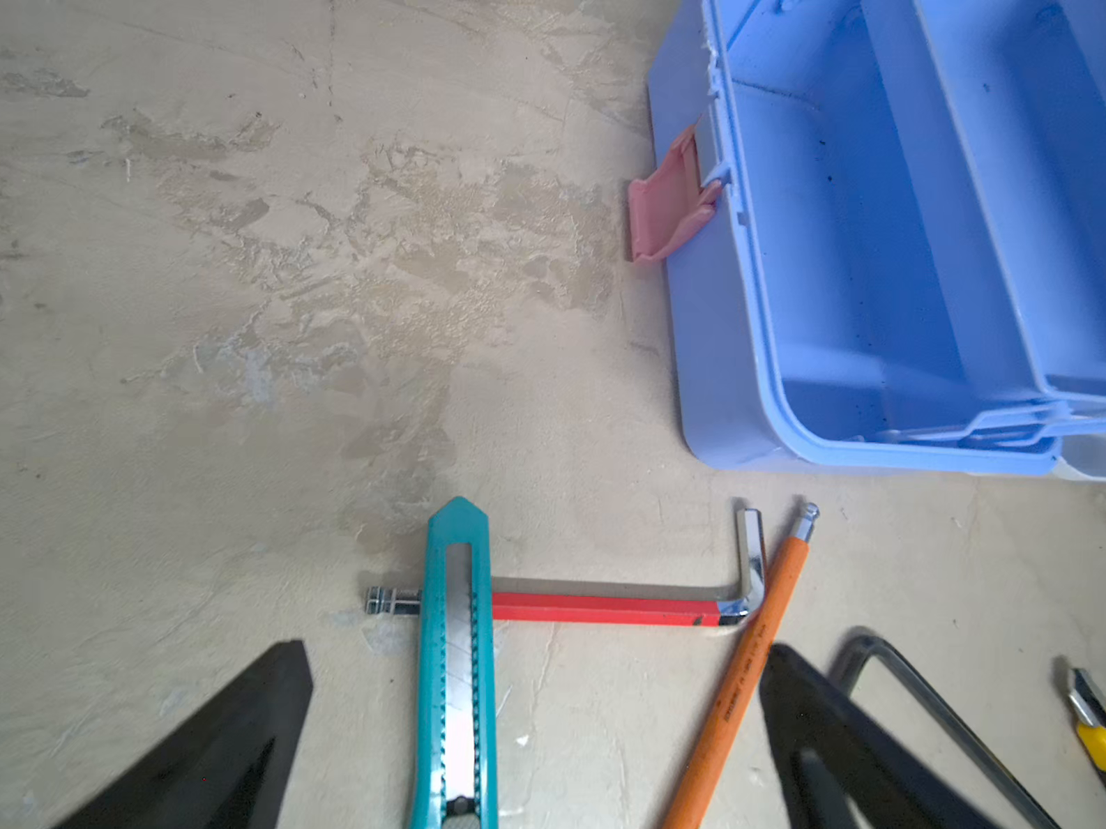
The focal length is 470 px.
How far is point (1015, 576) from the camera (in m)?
0.268
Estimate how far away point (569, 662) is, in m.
0.200
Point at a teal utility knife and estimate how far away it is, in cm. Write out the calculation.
Position in the image: (457, 692)
Endpoints: (419, 666), (493, 666)
Span in the image = 493 - 419 = 74 px
Physical span ~ 2.7 cm
Depth = focal length * physical span / span in the image = 470 * 2.7 / 74 = 17.1 cm
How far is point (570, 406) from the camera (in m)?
0.233
